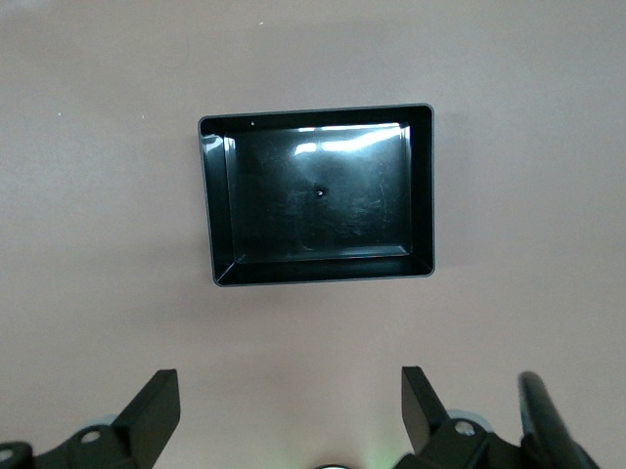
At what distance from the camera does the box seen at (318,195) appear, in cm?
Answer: 62.9cm
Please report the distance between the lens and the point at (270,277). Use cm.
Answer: 57.3cm
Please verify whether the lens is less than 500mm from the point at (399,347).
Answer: nope
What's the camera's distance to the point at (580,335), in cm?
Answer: 65.8cm
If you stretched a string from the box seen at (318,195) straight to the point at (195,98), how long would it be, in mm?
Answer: 254mm
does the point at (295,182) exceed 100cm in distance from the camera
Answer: nope
